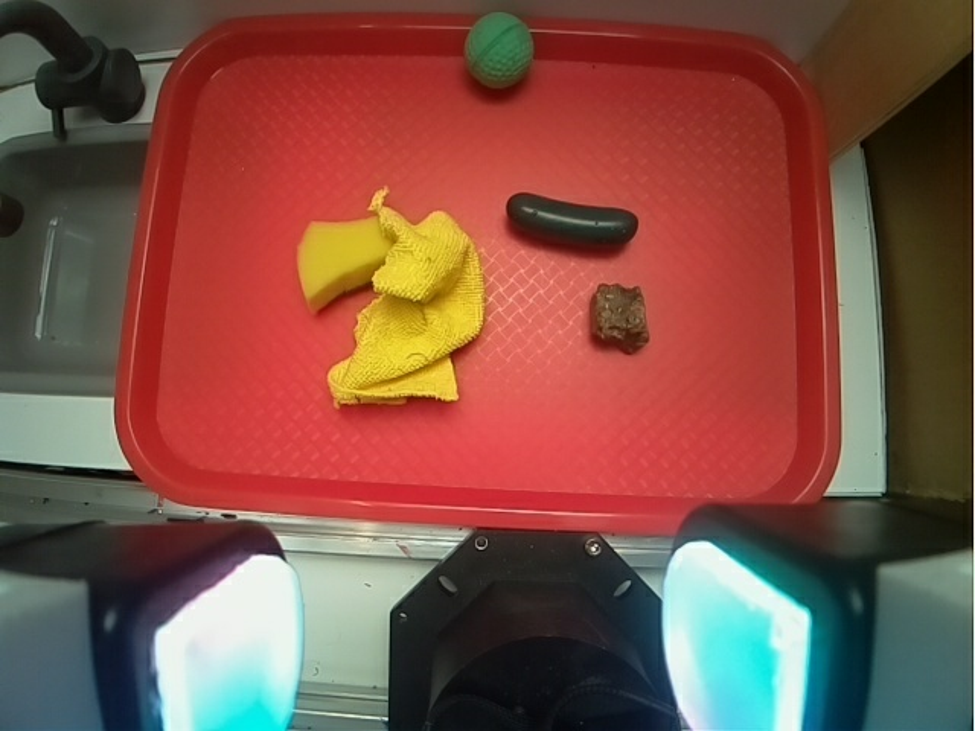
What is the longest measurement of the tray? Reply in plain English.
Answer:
Best guess, 413mm.
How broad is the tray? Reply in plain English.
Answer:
About 258mm.
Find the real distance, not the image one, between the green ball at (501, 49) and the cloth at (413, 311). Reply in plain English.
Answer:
Somewhere around 160mm.
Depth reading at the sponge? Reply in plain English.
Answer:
Depth: 280mm.
